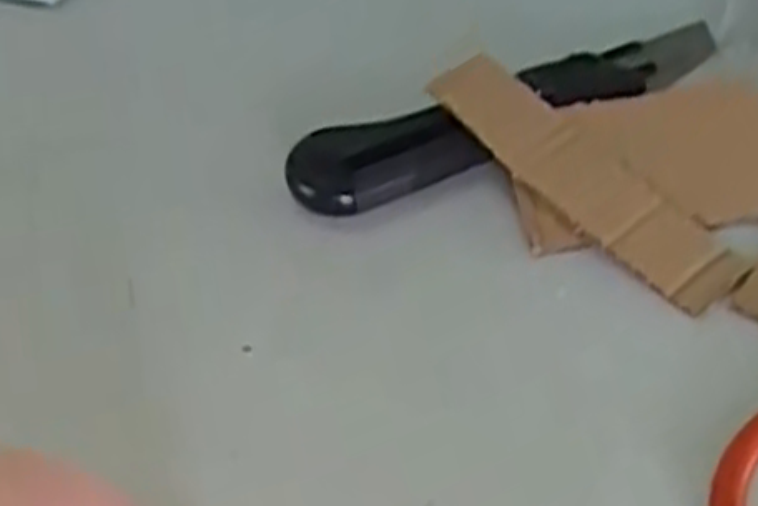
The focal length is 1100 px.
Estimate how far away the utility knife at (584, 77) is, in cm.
40.0
